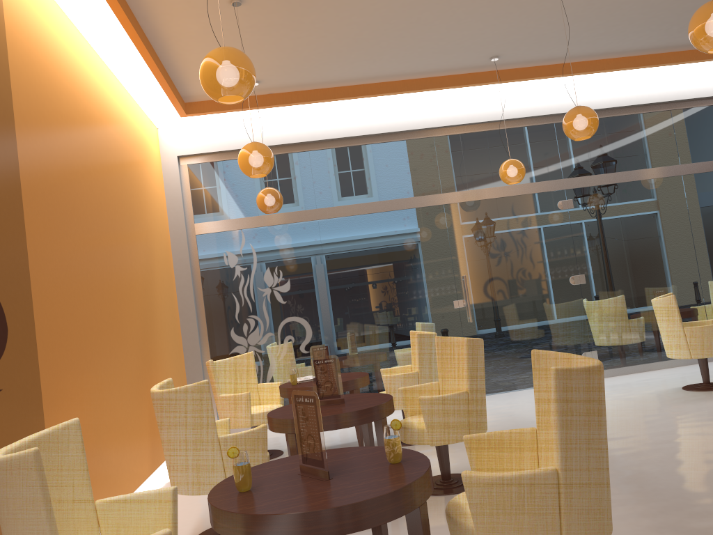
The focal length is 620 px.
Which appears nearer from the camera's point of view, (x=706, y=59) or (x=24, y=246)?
(x=24, y=246)

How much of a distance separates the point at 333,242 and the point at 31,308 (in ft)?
15.2

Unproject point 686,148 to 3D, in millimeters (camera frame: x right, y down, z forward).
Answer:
(4451, -1599, 8319)

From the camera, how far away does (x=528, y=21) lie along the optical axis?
637 cm

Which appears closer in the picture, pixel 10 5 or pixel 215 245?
pixel 10 5

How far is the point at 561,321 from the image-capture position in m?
8.00

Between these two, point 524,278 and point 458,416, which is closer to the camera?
point 458,416

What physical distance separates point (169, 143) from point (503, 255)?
14.7 ft

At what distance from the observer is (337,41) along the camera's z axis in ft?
20.4

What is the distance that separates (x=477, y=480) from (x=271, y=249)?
5.90 m

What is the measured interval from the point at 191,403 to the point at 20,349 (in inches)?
37.8

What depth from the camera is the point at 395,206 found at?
7.94 meters

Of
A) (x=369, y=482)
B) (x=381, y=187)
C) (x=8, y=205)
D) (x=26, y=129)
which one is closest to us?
(x=369, y=482)

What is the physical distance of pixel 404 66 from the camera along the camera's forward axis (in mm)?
7117

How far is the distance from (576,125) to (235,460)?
4.18 metres

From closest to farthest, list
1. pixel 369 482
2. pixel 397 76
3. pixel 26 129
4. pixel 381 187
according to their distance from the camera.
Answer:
pixel 369 482 < pixel 26 129 < pixel 397 76 < pixel 381 187

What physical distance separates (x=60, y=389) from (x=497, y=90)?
6.37m

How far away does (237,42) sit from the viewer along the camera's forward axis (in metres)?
5.95

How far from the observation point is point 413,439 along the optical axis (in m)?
4.17

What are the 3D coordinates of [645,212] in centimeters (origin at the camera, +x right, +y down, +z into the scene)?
(384, -73, 820)

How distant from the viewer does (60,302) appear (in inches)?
156

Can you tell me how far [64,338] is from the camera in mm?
3951

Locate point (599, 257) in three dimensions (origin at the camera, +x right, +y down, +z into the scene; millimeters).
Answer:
(3186, -133, 8106)
